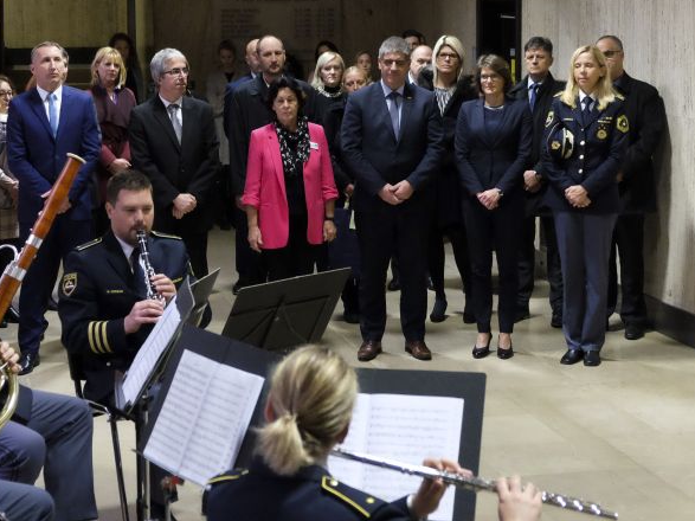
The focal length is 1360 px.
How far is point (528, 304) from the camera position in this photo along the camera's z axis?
30.1 ft

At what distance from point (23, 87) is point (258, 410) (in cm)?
1454

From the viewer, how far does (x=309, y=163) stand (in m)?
7.71

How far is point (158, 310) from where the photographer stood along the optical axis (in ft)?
16.1

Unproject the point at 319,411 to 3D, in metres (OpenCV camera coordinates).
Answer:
(-0.06, 0.31, 2.82)

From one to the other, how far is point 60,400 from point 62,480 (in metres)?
0.29

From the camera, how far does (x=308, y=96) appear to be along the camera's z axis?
27.2 feet

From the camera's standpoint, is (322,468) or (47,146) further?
(47,146)

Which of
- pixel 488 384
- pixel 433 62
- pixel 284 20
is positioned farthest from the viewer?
pixel 284 20

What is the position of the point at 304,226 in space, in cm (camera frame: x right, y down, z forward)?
(-24, -19, 779)

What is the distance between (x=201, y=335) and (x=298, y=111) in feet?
13.5

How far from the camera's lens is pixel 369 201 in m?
7.84

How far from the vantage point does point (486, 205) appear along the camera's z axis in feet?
25.8

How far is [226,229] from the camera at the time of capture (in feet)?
41.7

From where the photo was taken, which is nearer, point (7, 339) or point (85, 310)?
point (85, 310)

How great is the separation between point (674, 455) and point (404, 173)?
2325 millimetres

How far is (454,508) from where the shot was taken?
3331 millimetres

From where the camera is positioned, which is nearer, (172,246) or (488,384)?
(172,246)

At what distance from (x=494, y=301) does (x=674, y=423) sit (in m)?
2.94

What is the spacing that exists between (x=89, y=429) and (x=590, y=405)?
2975mm

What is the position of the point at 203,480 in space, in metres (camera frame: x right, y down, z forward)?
(-0.38, 0.57, 3.57)

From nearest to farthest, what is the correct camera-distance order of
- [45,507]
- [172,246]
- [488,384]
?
[45,507] < [172,246] < [488,384]

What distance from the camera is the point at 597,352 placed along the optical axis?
7832mm
